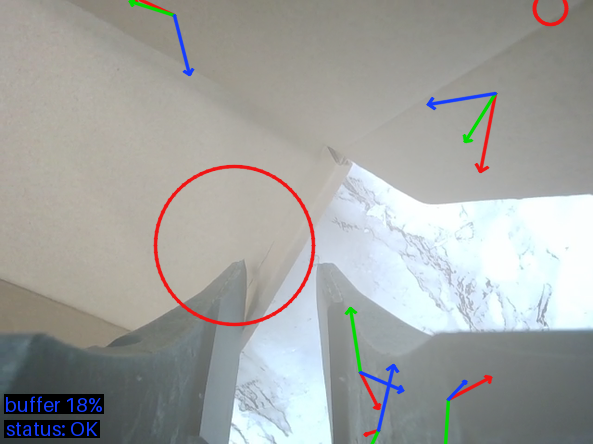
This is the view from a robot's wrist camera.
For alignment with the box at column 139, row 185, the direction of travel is left.
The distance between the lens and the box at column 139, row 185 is 0.16 m.
